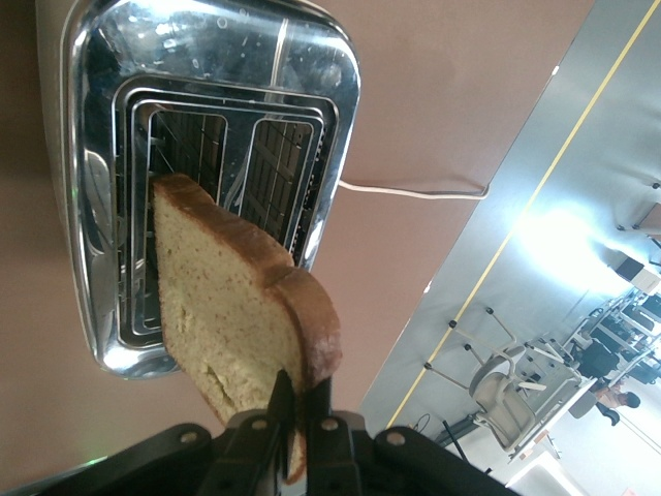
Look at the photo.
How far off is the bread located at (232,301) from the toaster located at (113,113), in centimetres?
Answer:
roughly 9.6 centimetres
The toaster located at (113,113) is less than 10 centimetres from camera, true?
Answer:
nope
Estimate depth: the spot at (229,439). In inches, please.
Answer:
roughly 4.6 inches
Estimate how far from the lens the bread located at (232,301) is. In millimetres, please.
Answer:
roughly 170 millimetres
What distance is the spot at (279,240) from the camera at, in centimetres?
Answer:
roughly 28.3 centimetres
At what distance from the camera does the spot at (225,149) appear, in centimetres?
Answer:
roughly 21.0 centimetres
